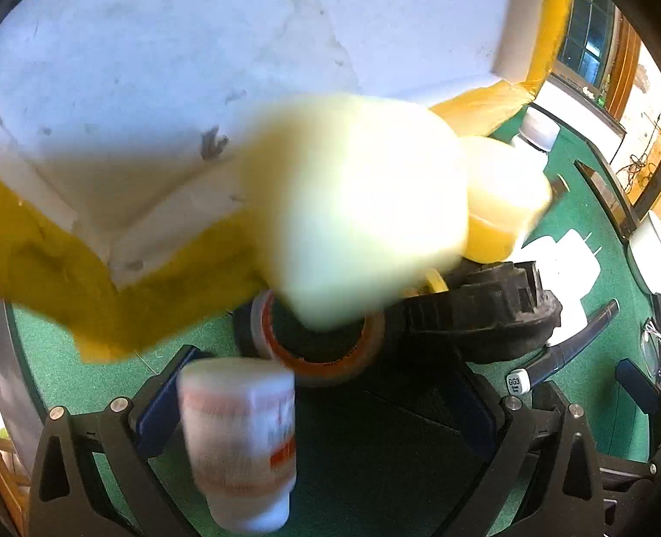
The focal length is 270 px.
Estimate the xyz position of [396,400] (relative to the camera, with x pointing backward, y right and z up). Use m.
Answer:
(-0.100, 0.028, -0.055)

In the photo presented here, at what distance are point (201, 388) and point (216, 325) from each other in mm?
58

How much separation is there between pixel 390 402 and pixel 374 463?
0.027 m

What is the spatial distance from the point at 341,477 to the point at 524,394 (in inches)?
3.81

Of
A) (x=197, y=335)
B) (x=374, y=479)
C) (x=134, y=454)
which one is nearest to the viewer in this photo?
(x=134, y=454)

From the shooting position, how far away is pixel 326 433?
0.302 feet

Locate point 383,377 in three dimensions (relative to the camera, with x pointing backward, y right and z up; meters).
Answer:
(-0.106, 0.023, -0.046)

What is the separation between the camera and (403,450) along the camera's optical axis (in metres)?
0.088

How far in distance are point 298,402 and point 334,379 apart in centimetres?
1.8

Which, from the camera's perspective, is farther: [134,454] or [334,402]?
[334,402]

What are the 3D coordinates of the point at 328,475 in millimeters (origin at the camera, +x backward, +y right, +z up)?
(-82, 0, -81)

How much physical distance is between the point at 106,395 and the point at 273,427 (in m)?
0.103

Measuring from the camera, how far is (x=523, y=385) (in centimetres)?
9.3

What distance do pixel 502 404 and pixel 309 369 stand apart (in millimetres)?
75

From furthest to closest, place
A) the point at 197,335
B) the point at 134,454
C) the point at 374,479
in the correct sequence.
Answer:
the point at 197,335 > the point at 374,479 > the point at 134,454

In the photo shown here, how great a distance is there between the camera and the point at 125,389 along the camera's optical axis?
9.1 centimetres

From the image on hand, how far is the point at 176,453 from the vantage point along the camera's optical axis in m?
0.080

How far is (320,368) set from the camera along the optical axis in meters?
0.105

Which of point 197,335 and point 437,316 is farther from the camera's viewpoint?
point 197,335

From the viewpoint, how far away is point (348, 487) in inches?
3.11

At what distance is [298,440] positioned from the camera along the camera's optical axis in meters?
0.090

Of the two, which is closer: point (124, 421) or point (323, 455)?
point (124, 421)

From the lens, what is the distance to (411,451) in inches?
3.45
